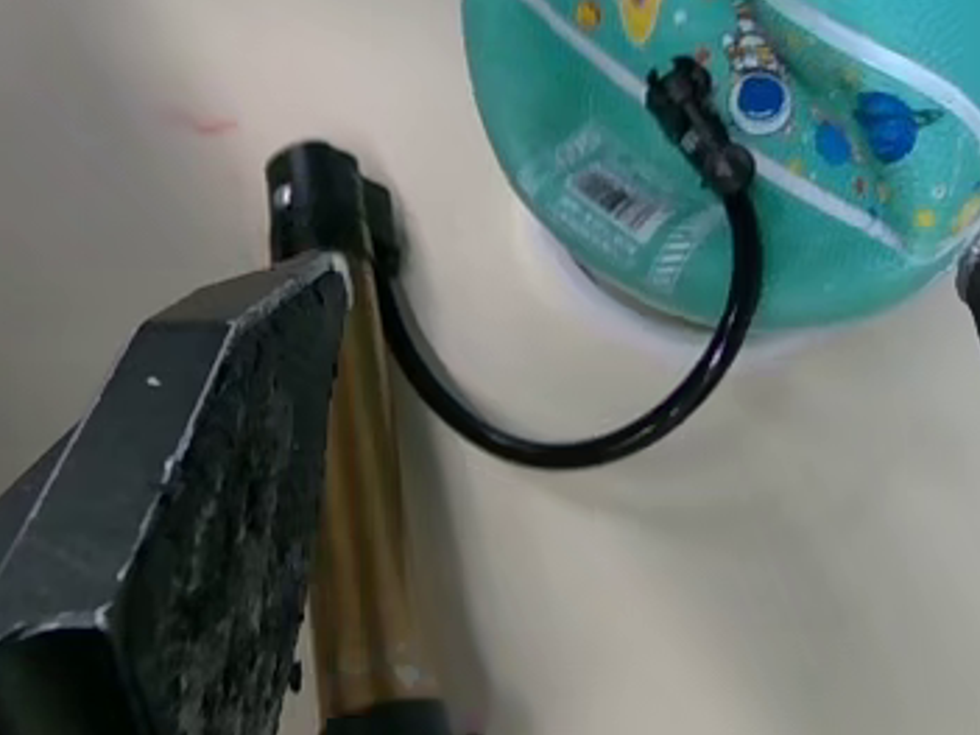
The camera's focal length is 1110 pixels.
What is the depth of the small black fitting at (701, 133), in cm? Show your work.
Physical size ≈ 3.6 cm
Opposite edges: (669, 74), (735, 194)
Size in pixels = sqrt((735 - 669)^2 + (194 - 74)^2) = 137 px
Distance = focal length * physical size / size in pixels = 1110 * 3.6 / 137 = 29.2 cm
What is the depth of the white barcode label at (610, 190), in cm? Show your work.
Physical size ≈ 2.9 cm
Opposite edges: (582, 169), (660, 228)
Size in pixels = sqrt((660 - 582)^2 + (228 - 169)^2) = 98 px
Distance = focal length * physical size / size in pixels = 1110 * 2.9 / 98 = 32.8 cm
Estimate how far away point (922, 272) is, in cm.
28.2
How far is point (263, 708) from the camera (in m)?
0.077
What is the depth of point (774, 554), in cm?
32.3
